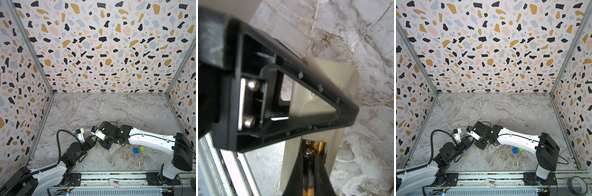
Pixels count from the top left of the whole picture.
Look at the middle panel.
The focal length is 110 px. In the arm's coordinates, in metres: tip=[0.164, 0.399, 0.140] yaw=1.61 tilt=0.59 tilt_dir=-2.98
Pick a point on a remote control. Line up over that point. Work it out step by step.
Remote control: at (339, 79)
Spot straight below the gripper: (307, 159)
Error right in the image ≈ 0.024 m
Error up in the image ≈ 0.059 m
Image right, in the arm's axes = (cos(yaw), sin(yaw)) = (cos(1.61), sin(1.61)) = (-0.039, 0.999)
Image up, in the arm's axes = (-sin(yaw), cos(yaw)) = (-0.999, -0.039)
Move = error right × image right + error up × image up = 0.024 × (-0.039, 0.999) + 0.059 × (-0.999, -0.039) = (-0.060, 0.022) m
Goal = tip + move = (0.164, 0.399) + (-0.060, 0.022) = (0.104, 0.421) m
Distance to move = √((-0.060)² + 0.022²) = 0.064 m
Lined up to begin with (within 0.02 m)? 0.064 ≥ 0.02, so no
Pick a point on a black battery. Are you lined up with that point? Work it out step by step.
Black battery: at (308, 173)
Spot straight below the gripper: (307, 159)
Error right in the image ≈ 0.001 m
Error up in the image ≈ -0.007 m
Image right, in the arm's axes = (cos(yaw), sin(yaw)) = (cos(1.61), sin(1.61)) = (-0.039, 0.999)
Image up, in the arm's axes = (-sin(yaw), cos(yaw)) = (-0.999, -0.039)
Move = error right × image right + error up × image up = 0.001 × (-0.039, 0.999) + (-0.007) × (-0.999, -0.039) = (0.007, 0.001) m
Goal = tip + move = (0.164, 0.399) + (0.007, 0.001) = (0.171, 0.400) m
Distance to move = √(0.007² + 0.001²) = 0.007 m
Lined up (within 0.02 m)? 0.007 < 0.02, so yes
